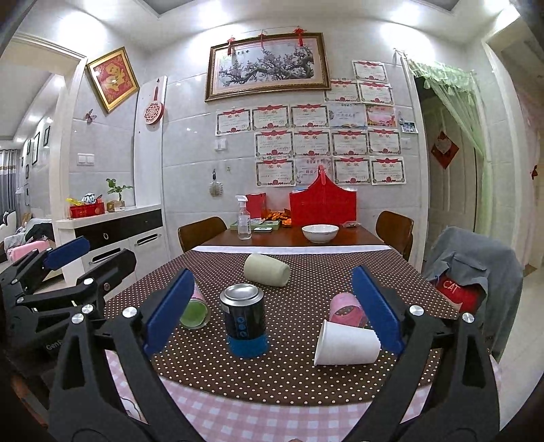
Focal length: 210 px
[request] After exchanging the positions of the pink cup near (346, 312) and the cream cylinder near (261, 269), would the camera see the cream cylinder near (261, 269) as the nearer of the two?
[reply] yes
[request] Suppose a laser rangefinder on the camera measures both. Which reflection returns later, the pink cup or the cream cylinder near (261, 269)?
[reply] the cream cylinder
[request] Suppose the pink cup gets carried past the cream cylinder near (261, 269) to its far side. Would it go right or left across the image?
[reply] left
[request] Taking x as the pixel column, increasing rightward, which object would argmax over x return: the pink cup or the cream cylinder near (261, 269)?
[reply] the pink cup
